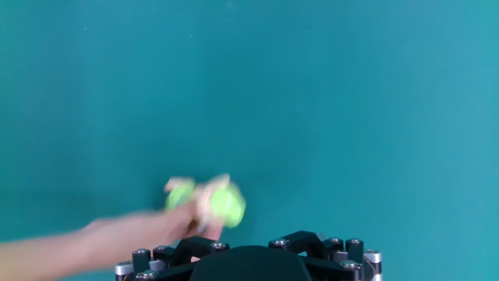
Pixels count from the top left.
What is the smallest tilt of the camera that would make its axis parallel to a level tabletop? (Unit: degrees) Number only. 89
